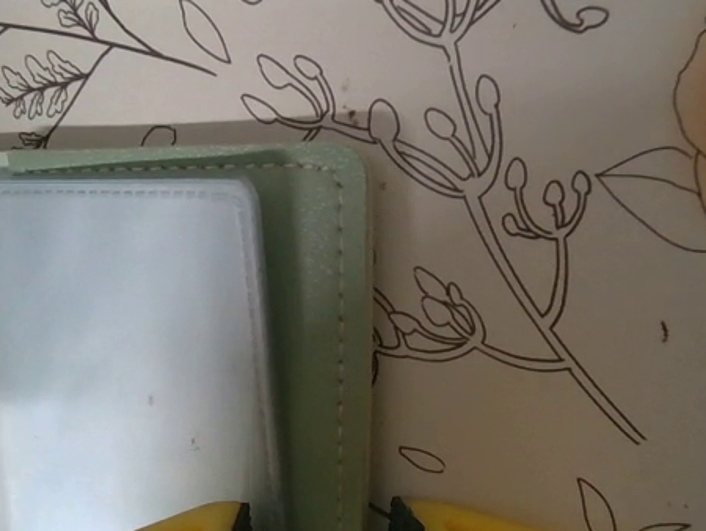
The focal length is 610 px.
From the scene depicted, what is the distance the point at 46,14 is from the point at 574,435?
0.10m

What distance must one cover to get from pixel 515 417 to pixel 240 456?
4.1 cm

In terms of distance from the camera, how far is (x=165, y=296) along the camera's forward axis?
90 millimetres

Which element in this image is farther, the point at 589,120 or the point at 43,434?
the point at 43,434

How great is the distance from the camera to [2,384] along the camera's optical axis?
102 millimetres

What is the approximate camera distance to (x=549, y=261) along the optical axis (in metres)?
0.08

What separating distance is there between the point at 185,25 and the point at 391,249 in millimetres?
44

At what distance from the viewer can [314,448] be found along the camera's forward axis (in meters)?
0.09

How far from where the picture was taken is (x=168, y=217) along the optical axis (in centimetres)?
8.8

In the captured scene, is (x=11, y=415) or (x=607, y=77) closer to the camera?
(x=607, y=77)

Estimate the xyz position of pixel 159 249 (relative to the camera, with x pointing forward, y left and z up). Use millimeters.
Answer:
(89, 29, 2)

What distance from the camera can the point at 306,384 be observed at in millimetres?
88

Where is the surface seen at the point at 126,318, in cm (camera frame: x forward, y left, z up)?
(9.3, 3.5, -0.8)

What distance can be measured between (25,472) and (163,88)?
0.233 ft

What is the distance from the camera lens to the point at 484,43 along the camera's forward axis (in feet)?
0.26

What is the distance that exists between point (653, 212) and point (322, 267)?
4.2 centimetres

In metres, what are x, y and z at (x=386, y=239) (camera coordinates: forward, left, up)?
(0.085, -0.005, 0.003)

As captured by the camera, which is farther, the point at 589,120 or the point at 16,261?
the point at 16,261

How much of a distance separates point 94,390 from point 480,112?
0.07 m

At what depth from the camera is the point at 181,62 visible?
9.0cm

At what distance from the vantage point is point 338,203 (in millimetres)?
84
